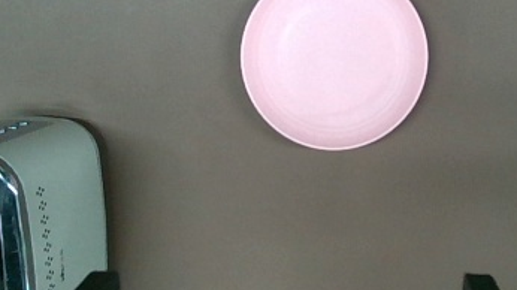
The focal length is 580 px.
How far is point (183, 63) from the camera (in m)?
0.646
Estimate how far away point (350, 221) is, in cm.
66.3
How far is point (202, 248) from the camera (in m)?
0.671
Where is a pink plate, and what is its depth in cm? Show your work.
Pixel: (333, 56)
Edge pixels: (241, 56), (428, 56)
Size in pixels = 428 - 241 = 187 px
Actual size ~ 20.1 cm
Depth = focal length * actual size / size in pixels = 580 * 20.1 / 187 = 62.3 cm
